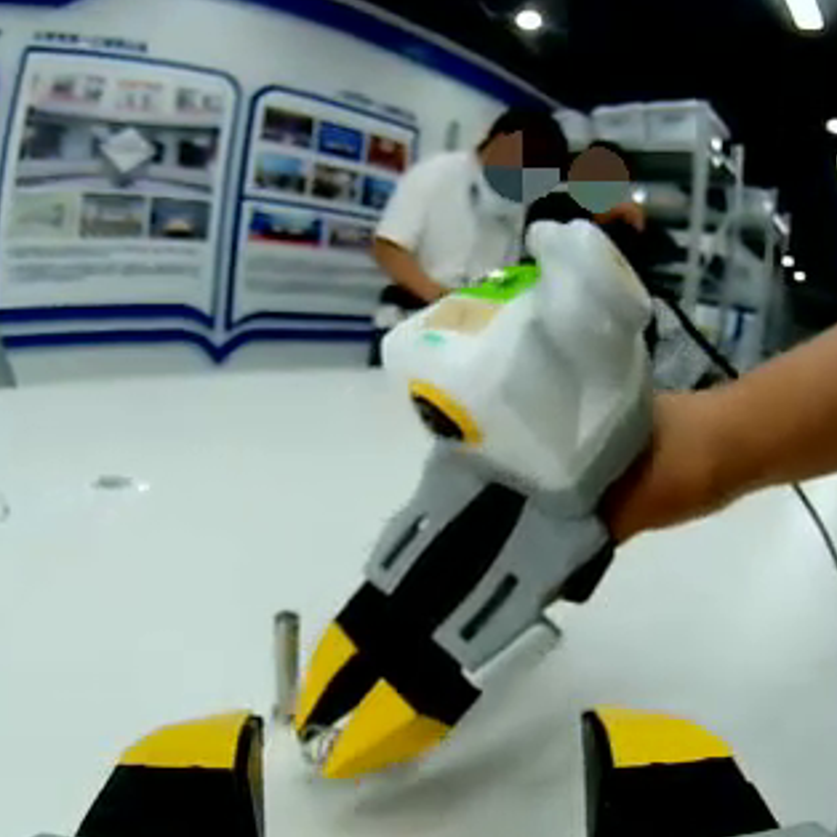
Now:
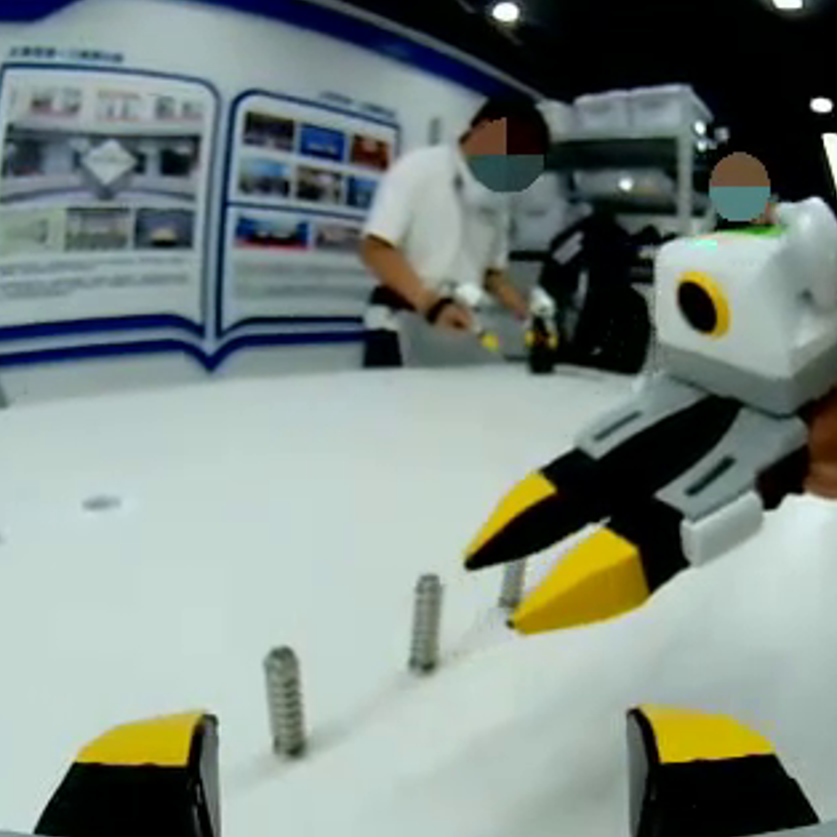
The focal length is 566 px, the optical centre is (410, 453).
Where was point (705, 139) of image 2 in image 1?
[720, 156]
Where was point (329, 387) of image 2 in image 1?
[336, 384]
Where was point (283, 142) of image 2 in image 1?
[302, 139]
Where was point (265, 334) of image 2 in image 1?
[274, 328]
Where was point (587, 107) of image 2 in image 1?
[605, 119]
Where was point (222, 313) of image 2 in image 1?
[233, 305]
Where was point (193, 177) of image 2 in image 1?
[210, 169]
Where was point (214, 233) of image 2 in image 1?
[229, 225]
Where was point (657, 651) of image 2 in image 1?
[649, 648]
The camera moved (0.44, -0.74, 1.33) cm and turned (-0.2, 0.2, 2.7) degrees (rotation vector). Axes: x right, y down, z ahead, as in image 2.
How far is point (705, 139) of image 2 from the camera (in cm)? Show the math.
Same point in image 1: (720, 156)
Lens distortion: too large to triangulate
Depth by eye ~ 212.8 cm
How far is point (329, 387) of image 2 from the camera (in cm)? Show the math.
Same point in image 1: (336, 384)
Lens distortion: small
Without the rotation = (336, 384) rotated by (0.2, -0.2, -2.7) degrees = (331, 386)
Parallax in x = 331 - 329 = 2 px, too small to triangulate
Depth by eye ~ 116.2 cm
